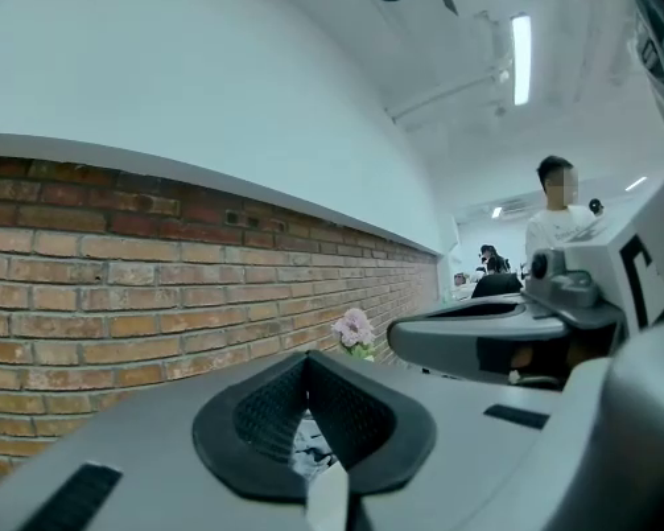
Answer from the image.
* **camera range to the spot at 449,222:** 292cm
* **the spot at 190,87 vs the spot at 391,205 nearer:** The spot at 190,87
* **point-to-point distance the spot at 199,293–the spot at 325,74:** 124cm
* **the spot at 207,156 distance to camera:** 35cm
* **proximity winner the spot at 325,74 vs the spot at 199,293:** The spot at 199,293
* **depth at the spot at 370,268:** 117cm
